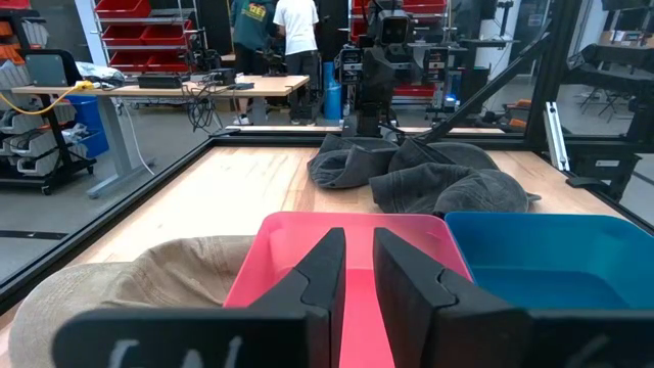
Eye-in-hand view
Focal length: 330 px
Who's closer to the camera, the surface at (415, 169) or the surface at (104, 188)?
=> the surface at (415, 169)
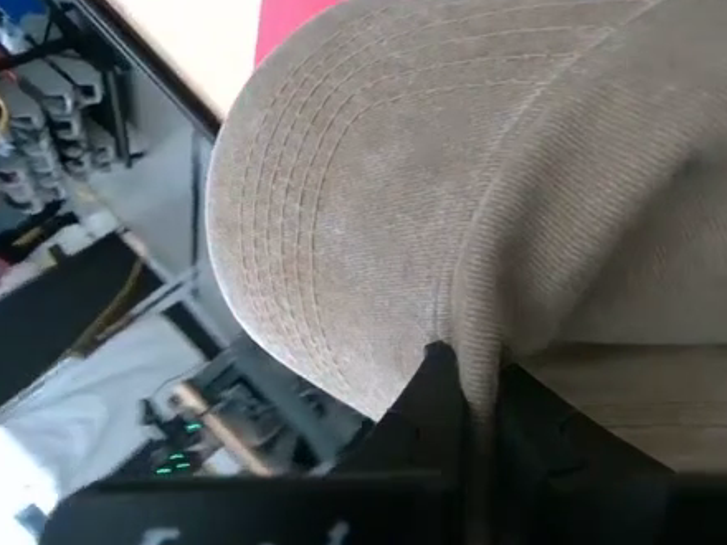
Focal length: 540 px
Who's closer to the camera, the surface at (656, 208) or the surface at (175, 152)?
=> the surface at (656, 208)
